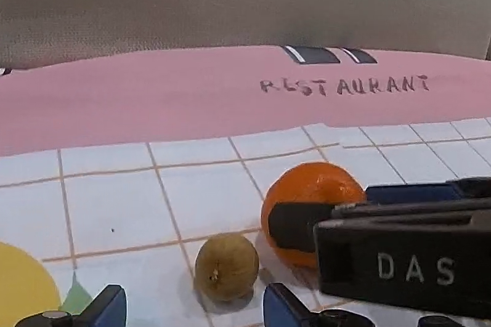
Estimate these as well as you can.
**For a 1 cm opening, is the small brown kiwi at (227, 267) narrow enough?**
No

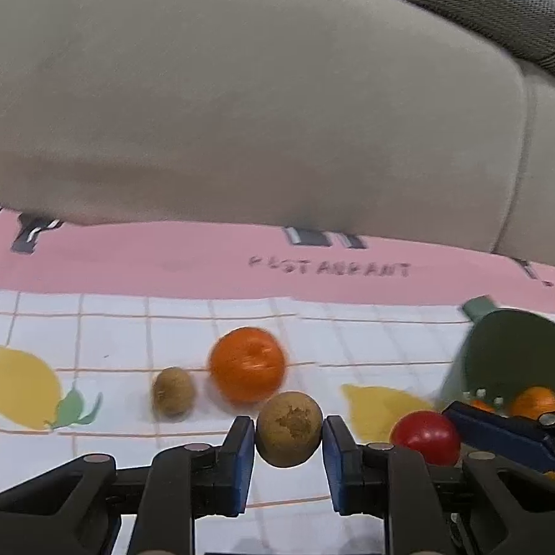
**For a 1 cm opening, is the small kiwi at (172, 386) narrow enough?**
No

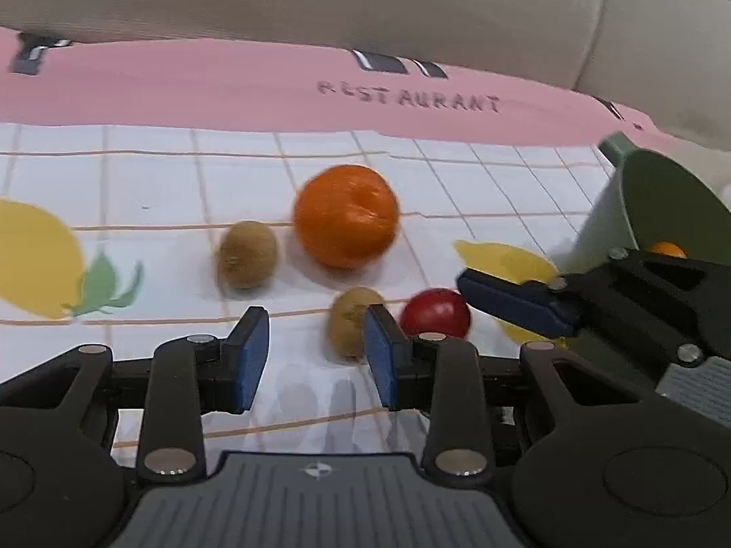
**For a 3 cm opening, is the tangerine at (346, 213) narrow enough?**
No

